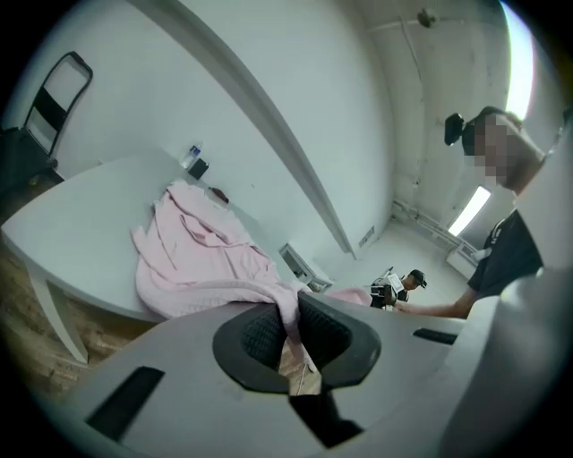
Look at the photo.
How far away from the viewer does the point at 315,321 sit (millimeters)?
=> Depth: 81 millimeters.
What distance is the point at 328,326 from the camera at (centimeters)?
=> 7.0 centimeters or so.
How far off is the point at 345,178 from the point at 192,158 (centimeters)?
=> Around 145.7 centimeters, point to point.
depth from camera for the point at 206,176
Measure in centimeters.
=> Approximately 86.6 centimeters.
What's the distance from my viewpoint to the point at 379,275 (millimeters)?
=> It's 2908 millimeters away.
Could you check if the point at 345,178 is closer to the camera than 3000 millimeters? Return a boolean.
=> true
